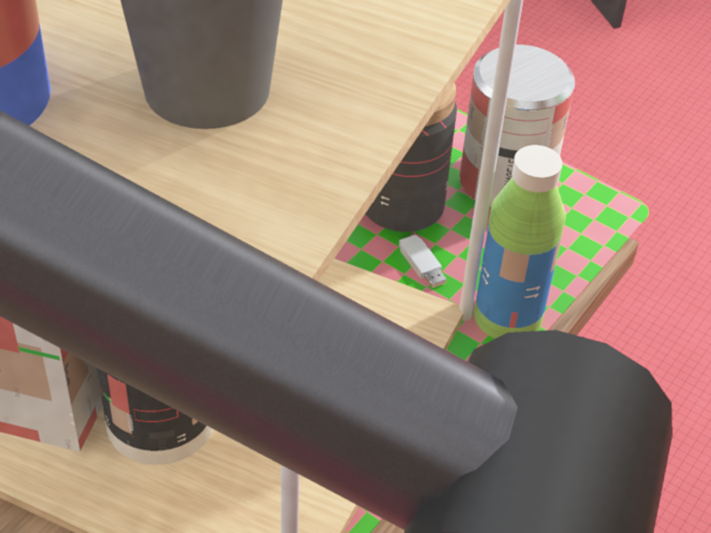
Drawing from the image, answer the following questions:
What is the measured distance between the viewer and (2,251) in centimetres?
34.0

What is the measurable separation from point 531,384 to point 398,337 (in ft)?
0.131

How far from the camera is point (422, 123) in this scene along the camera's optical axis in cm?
62.8

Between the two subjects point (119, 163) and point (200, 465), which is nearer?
point (119, 163)

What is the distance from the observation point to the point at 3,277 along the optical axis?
0.343 meters

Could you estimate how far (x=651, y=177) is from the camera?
2.014 meters

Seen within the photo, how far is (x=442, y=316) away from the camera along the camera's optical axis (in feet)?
2.961

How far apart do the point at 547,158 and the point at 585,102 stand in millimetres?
1364

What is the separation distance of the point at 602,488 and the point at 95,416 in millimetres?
538

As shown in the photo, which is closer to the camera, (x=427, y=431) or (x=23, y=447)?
(x=427, y=431)

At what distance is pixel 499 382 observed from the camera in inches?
14.40

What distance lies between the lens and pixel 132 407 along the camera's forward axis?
2.512 ft

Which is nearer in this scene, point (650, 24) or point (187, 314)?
point (187, 314)

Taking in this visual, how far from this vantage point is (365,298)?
91.2 cm

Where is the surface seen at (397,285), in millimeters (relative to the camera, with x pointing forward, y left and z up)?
(921, -30, -14)

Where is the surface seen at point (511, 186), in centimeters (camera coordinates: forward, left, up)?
(82.3, -10.0, 5.2)

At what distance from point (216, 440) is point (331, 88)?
0.283m

